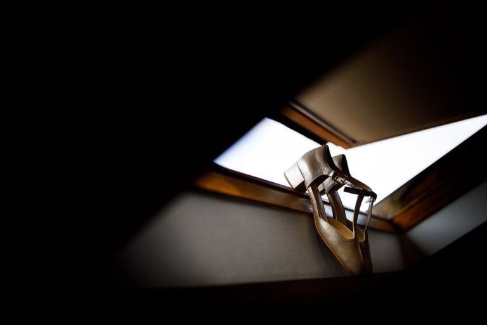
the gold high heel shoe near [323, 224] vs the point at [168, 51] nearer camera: point at [168, 51]
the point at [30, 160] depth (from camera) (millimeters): 406
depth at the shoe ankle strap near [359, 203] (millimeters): 807
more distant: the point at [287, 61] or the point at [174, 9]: point at [174, 9]
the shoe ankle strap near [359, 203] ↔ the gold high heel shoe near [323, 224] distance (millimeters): 89
